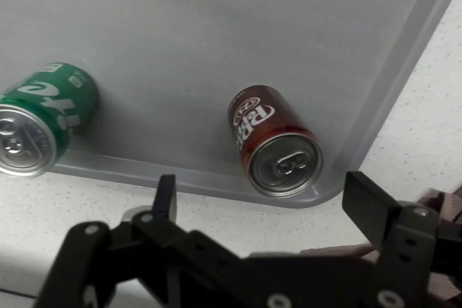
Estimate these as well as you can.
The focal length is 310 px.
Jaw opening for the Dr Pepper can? approximately 50 millimetres
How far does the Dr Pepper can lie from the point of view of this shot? approximately 212 millimetres
